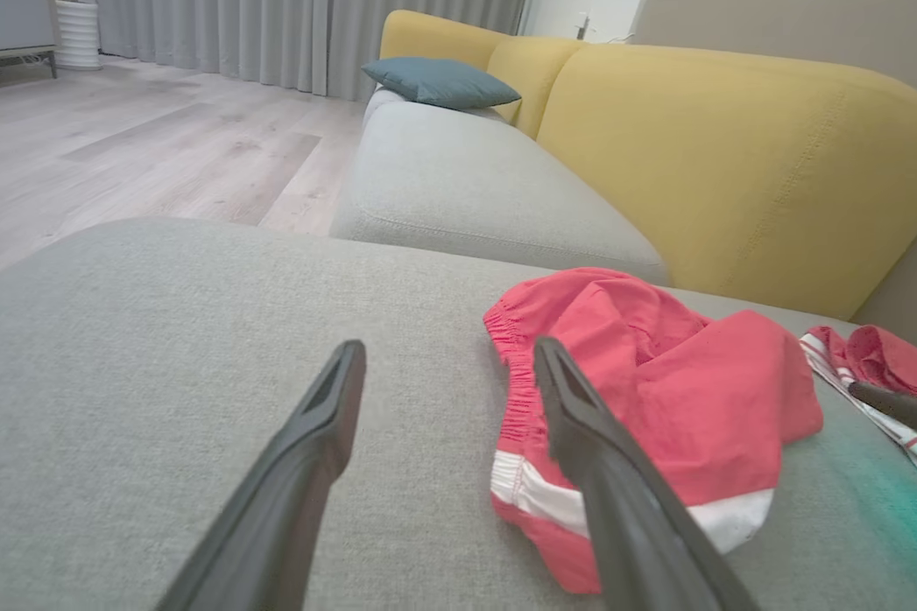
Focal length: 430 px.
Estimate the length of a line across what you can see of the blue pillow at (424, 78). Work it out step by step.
Real size ≈ 64.4 cm
Edges: (364, 66), (519, 98)
Size in pixels = √((519 − 364)² + (98 − 66)²) = 158 px
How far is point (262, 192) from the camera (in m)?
1.457
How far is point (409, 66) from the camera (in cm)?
164.7
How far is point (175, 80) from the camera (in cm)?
275.7
